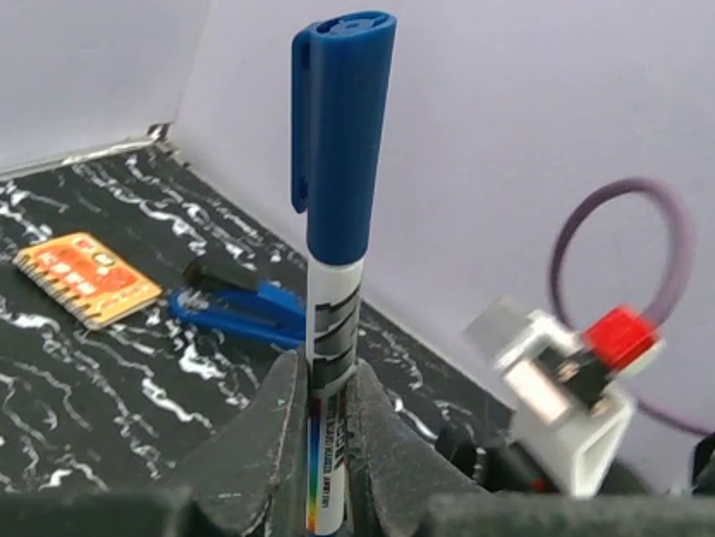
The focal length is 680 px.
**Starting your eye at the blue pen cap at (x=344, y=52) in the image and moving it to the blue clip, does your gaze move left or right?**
Left.

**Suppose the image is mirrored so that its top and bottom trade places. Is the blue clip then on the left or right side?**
Left.

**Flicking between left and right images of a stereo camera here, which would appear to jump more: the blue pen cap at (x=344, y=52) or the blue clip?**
The blue pen cap.

